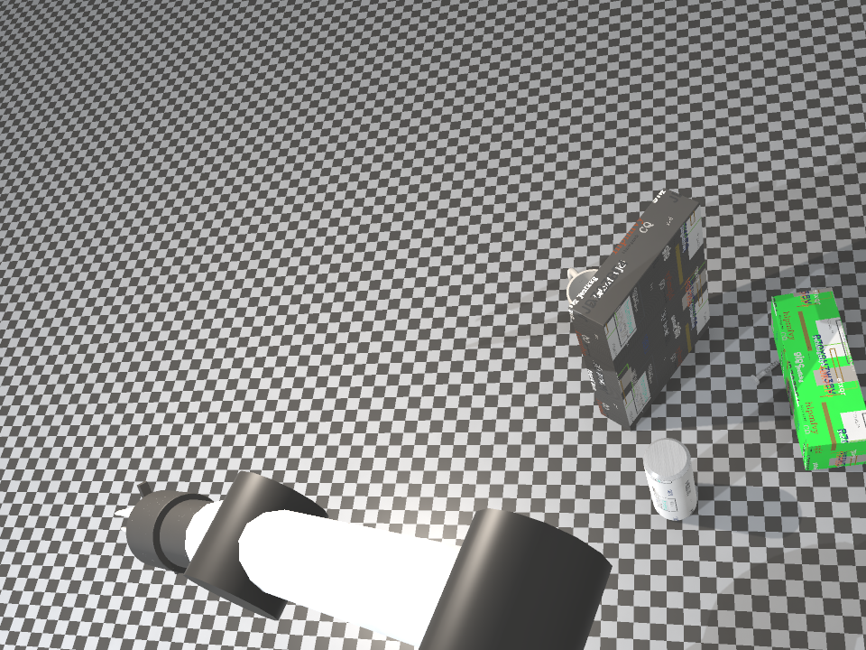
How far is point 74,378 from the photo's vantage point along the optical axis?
1576mm

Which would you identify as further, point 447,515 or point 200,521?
point 447,515

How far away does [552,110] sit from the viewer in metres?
1.59

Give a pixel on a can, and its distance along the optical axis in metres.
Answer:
(670, 478), 1.057 metres

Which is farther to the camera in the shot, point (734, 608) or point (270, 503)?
point (734, 608)

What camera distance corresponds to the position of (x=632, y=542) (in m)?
1.17

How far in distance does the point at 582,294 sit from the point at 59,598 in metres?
0.88

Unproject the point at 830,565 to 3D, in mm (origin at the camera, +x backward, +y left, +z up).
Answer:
(-1086, -458, -277)

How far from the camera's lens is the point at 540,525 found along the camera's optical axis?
1.750 ft

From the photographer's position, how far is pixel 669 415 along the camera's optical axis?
1239 mm

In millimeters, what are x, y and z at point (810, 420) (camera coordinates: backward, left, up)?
(-1108, -444, -112)

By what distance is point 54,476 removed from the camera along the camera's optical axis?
1479 millimetres

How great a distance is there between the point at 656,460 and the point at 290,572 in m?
0.52

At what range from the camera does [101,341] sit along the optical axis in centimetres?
160.3

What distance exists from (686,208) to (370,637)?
0.66 meters

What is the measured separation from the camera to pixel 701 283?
1.20m

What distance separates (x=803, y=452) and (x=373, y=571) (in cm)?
71.9

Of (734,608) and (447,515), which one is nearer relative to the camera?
(734,608)
